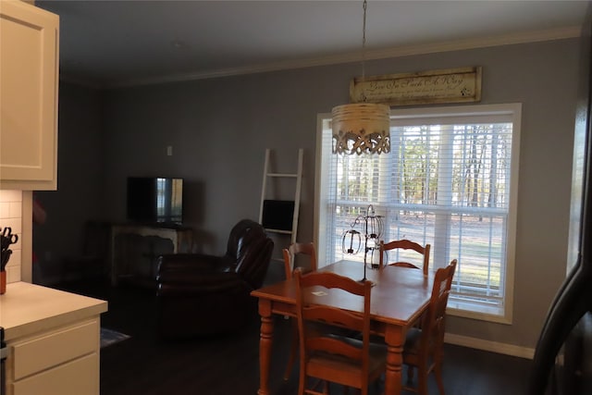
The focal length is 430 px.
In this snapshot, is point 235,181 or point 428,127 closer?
point 428,127

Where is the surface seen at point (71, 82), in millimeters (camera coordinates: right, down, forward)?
(-2840, -1452, 5445)

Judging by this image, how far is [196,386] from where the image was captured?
2852 millimetres

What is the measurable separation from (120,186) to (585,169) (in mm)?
5924

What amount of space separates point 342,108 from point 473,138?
6.02 ft

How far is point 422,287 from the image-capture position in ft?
8.80

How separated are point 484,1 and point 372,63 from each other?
1.26m

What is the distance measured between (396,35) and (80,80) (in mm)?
4096

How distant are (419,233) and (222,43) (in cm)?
246

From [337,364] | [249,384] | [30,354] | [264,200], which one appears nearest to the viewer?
[30,354]

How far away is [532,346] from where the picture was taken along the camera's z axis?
340cm

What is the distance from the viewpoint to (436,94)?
3654 mm

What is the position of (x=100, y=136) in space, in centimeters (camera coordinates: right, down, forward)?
(-265, -83, 583)

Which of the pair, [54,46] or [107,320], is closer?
[54,46]

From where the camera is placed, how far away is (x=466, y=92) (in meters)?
3.54

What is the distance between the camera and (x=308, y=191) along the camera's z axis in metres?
4.33

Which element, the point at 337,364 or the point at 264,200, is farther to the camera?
the point at 264,200

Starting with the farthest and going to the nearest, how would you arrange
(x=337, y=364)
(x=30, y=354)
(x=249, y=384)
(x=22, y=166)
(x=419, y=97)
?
(x=419, y=97), (x=249, y=384), (x=337, y=364), (x=22, y=166), (x=30, y=354)

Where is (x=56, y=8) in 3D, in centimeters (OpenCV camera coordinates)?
(-174, -137, 313)

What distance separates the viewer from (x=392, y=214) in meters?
4.04

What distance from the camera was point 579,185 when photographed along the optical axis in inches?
19.5

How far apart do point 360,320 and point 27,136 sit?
1694 mm

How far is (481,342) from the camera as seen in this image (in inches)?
142
